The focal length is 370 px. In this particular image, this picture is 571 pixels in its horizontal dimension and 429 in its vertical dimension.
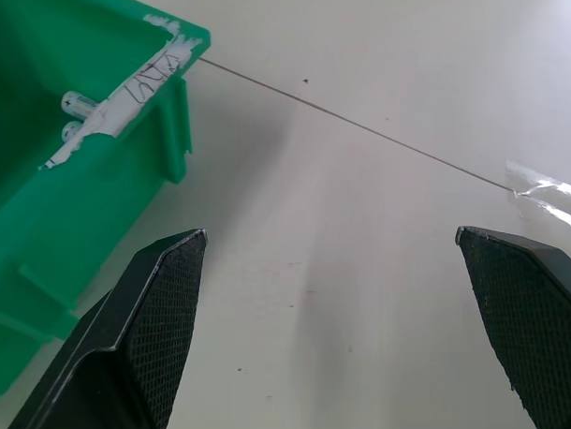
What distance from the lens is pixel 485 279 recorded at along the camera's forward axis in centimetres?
8.9

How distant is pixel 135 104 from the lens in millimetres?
135

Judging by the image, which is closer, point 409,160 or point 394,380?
point 394,380

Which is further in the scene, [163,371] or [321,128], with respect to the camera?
[321,128]

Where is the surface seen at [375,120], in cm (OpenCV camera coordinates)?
(5.9, -6.2, 24.5)

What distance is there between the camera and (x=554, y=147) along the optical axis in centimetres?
26.1

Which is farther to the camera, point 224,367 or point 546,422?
point 224,367

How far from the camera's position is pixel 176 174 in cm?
18.6

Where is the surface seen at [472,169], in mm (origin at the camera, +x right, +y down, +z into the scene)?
(118, -29, 236)

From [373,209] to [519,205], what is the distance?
9.6 cm

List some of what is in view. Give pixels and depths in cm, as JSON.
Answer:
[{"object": "green bin", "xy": [36, 228], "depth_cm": 10.9}]

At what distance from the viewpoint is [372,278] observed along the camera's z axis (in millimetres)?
183

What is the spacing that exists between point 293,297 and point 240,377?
0.138ft

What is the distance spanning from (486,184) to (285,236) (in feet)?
0.447

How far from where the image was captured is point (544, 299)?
69 mm

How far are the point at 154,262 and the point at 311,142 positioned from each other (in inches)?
6.56

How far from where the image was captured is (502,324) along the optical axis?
0.266ft

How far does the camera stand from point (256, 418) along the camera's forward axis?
0.462 feet
